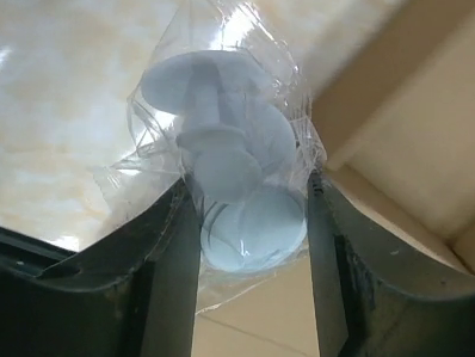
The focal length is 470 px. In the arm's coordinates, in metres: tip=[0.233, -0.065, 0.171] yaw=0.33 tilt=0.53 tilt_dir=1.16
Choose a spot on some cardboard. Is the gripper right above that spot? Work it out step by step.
Cardboard: at (473, 122)
Going straight down, the gripper lands at: (254, 182)
Error right in the picture ≈ 0.268 m
Error up in the picture ≈ -0.109 m (measured parallel to the ground, though from here the point appears above the landing spot)
Picture right, in the arm's axes = (cos(yaw), sin(yaw)) = (cos(0.33), sin(0.33)) = (0.946, 0.324)
Picture up, in the arm's axes = (-sin(yaw), cos(yaw)) = (-0.324, 0.946)
Move = error right · picture right + error up · picture up = 0.268 · (0.946, 0.324) + (-0.109) · (-0.324, 0.946) = (0.289, -0.016) m
New position = tip + move = (0.233, -0.065) + (0.289, -0.016) = (0.522, -0.081) m
Distance to move = √(0.289² + (-0.016)²) = 0.289 m
Lined up (within 0.02 m)? 0.289 ≥ 0.02, so no
